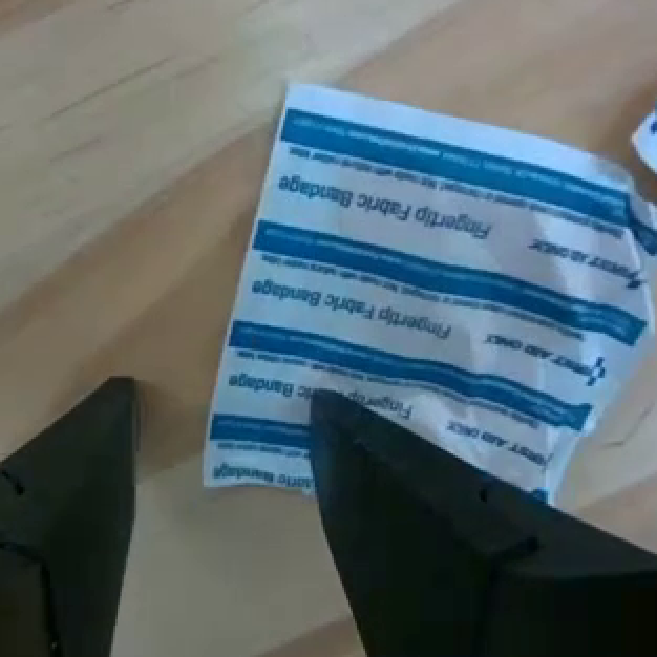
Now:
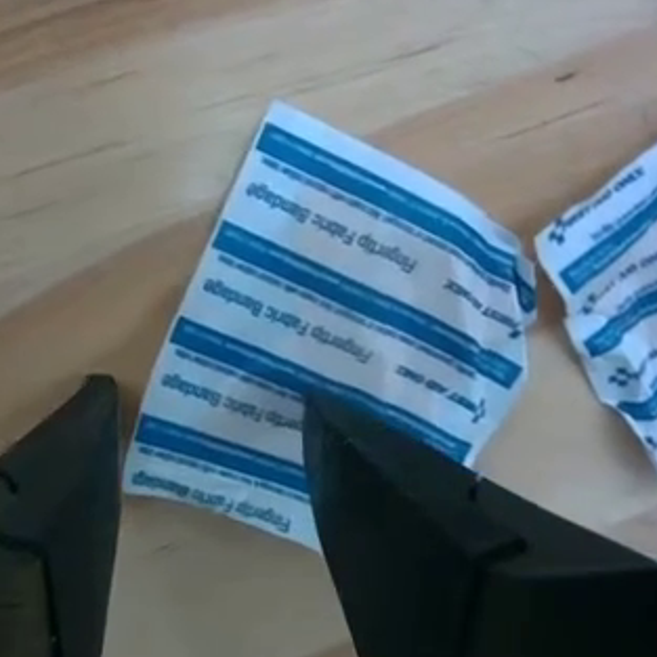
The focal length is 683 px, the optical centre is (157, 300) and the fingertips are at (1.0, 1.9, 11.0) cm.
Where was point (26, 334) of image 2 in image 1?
[93, 282]
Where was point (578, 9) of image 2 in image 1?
out of view
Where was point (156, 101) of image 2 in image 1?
[193, 10]
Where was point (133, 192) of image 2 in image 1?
[182, 114]
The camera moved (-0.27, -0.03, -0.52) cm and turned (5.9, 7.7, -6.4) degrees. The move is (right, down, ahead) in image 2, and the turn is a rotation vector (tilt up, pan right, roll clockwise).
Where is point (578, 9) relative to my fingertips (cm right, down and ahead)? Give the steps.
In image 1: out of view, so can't triangulate
Estimated depth: about 10.0 cm
Right of the camera = (x - centre x) * depth / focal length = (578 - 157) * 10.0 / 683 = 6.2 cm
Down from the camera = (y - centre y) * depth / focal length = (9 - 300) * 10.0 / 683 = -4.3 cm
Offset = (right, down, depth) - fingertips = (6.2, -4.3, 10.0) - (1.0, 1.9, 11.0) = (5.2, -6.2, -1.0) cm
If I closed now, would that point be between the fingertips? no
